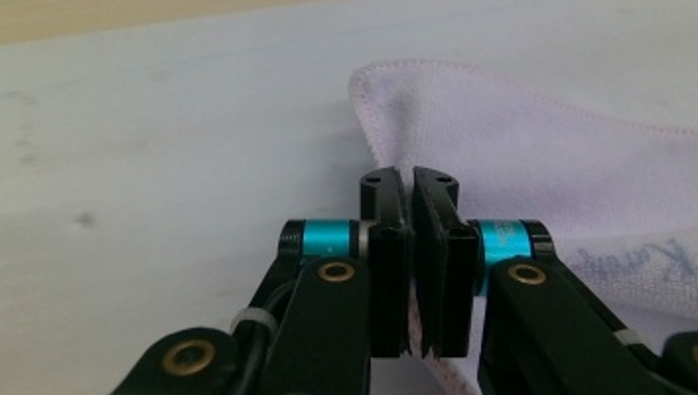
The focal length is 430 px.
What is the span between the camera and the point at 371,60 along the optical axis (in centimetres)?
17.8

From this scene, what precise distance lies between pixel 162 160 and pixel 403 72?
3.68 inches

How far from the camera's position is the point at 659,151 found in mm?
155

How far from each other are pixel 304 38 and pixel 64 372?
0.145m

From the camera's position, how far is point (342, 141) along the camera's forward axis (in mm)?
157

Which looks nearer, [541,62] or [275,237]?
[275,237]

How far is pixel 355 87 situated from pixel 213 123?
0.055 metres

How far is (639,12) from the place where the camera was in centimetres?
19.5

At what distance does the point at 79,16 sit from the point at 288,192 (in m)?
0.137

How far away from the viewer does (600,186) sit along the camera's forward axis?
0.139m

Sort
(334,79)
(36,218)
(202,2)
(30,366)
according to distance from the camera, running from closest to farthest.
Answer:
(30,366) → (36,218) → (334,79) → (202,2)

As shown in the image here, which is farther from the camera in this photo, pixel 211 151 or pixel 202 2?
pixel 202 2

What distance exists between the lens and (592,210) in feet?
0.439

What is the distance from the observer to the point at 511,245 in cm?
7.9

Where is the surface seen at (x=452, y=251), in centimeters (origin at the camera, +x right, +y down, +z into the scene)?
(1.9, 1.0, 7.7)

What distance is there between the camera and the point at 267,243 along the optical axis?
0.452 feet

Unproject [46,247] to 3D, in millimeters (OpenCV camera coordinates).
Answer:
(-95, 16, 137)

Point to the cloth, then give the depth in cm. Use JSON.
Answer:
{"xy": [558, 174], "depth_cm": 14.1}
